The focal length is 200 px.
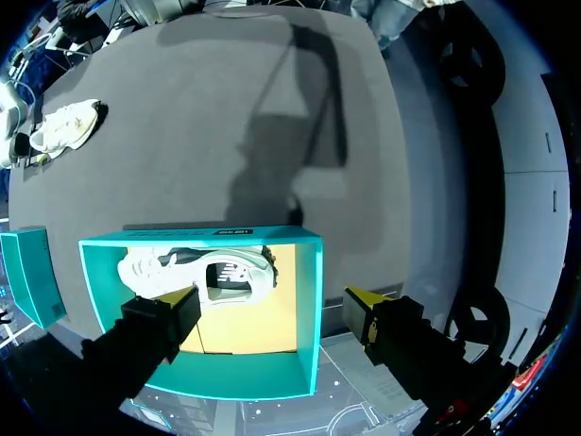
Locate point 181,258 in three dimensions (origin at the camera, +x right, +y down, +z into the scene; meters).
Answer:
(-0.160, 0.060, 0.262)

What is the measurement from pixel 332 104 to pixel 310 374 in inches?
20.20

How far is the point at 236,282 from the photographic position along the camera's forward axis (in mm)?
306

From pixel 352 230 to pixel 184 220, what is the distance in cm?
32.6

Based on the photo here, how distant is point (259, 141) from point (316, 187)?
0.452 ft

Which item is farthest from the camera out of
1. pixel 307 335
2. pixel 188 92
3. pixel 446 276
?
pixel 446 276

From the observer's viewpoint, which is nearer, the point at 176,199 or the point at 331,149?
the point at 176,199

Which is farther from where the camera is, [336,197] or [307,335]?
[336,197]

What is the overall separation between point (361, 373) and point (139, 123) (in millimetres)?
803

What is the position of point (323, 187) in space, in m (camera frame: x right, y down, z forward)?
(0.063, -0.058, 0.372)

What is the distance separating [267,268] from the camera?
273 millimetres

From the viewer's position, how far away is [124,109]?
0.288 metres

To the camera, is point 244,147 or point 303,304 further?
point 244,147

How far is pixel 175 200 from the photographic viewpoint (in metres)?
0.329

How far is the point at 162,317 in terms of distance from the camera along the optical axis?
0.065 metres

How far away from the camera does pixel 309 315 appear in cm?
27.4

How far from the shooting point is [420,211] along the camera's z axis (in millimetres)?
417

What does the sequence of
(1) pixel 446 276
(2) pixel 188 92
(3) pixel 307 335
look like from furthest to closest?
1. (1) pixel 446 276
2. (2) pixel 188 92
3. (3) pixel 307 335

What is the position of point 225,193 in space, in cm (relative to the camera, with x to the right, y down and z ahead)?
(-11.7, -4.3, 34.4)

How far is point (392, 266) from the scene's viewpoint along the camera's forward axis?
41.2 centimetres

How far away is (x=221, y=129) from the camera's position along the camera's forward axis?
33.4cm

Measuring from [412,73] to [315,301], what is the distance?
655 mm

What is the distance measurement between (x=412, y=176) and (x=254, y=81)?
0.410m
